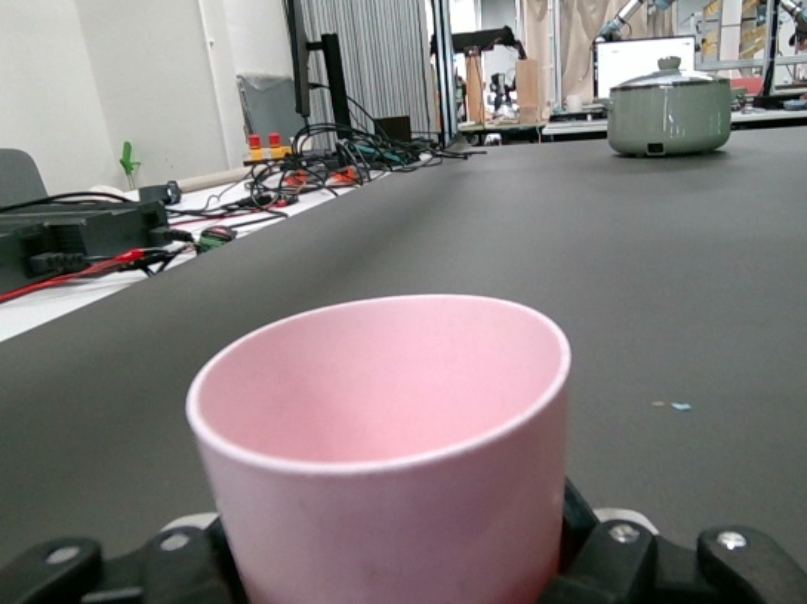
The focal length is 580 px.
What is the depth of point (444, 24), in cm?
173.2
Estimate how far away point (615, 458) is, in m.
0.208
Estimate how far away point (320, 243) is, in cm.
60.9
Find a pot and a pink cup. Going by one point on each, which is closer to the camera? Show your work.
Pot: pixel (667, 113), depth ≈ 110.6 cm
Pink cup: pixel (381, 435), depth ≈ 14.9 cm
Comparison: 14.9 < 110.6
Closer: pink cup
